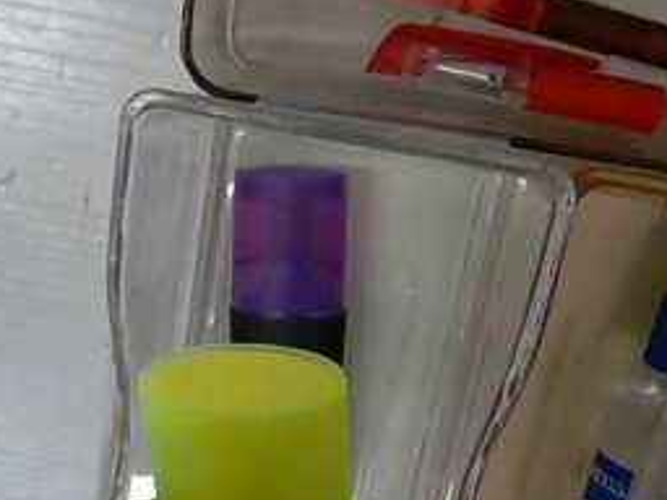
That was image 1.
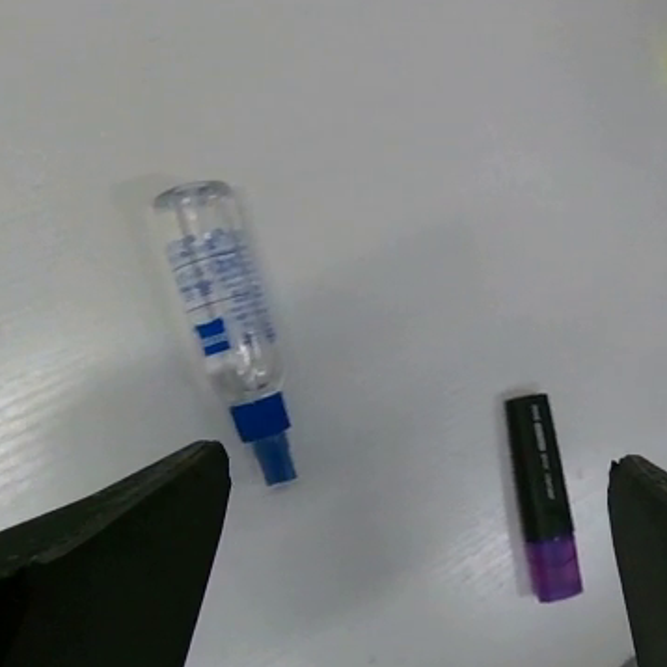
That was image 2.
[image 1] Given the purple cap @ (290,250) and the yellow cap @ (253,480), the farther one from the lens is the purple cap.
